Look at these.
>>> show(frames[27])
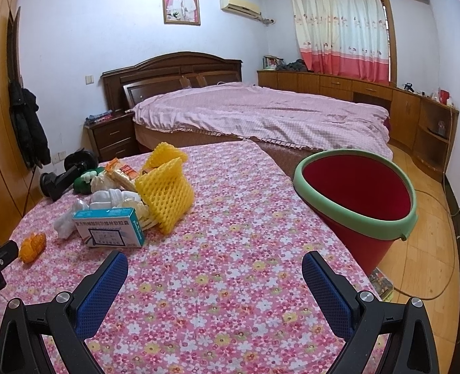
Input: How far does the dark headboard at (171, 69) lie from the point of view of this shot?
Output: 6.9 feet
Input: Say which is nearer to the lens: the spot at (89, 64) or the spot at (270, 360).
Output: the spot at (270, 360)
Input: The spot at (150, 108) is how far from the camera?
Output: 5.4 feet
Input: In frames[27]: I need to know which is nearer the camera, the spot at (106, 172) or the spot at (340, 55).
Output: the spot at (106, 172)
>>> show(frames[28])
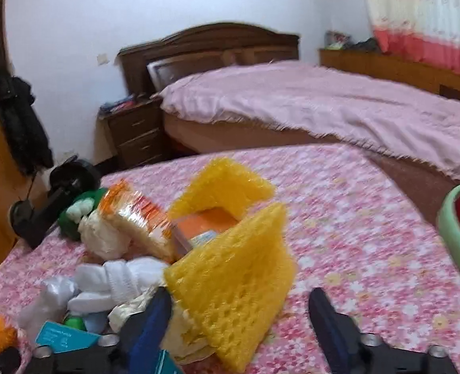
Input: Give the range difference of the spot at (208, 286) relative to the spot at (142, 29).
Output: -5.1 feet
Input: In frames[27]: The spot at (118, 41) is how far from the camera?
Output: 5.0 feet
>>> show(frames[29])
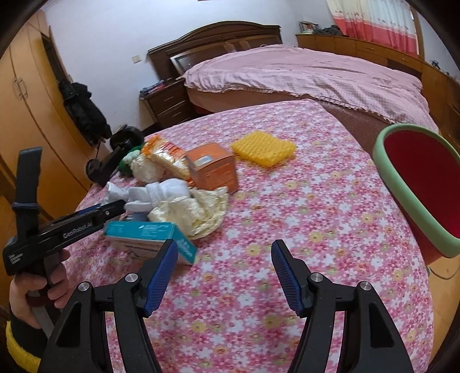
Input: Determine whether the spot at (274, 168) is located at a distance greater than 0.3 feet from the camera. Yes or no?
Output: yes
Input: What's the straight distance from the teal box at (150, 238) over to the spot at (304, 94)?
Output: 2.6 feet
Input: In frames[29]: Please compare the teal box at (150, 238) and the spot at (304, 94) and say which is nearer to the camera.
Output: the teal box at (150, 238)
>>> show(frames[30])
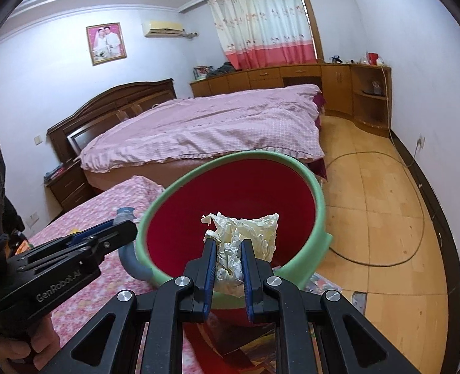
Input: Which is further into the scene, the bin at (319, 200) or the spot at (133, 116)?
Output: the spot at (133, 116)
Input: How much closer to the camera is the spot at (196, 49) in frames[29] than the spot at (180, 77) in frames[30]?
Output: 4.7 feet
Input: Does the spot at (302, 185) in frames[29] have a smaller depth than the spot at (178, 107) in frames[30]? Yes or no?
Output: yes
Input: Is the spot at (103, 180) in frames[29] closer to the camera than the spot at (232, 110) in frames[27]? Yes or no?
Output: yes
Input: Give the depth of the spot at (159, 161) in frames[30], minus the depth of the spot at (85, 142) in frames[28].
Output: -2.8 feet
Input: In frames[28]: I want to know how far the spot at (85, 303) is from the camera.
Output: 0.4 feet
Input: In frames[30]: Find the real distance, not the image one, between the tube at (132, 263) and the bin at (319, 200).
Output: 0.7 feet
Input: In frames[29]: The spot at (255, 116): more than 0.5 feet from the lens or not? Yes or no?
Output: yes
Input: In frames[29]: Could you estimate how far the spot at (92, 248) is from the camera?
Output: 0.7 feet
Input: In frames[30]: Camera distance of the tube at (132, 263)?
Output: 0.5 feet
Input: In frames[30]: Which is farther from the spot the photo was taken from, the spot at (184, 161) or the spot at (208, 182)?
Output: the spot at (184, 161)
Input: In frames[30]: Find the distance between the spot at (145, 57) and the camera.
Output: 7.2 feet
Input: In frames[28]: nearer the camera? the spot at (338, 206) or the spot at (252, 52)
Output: the spot at (338, 206)
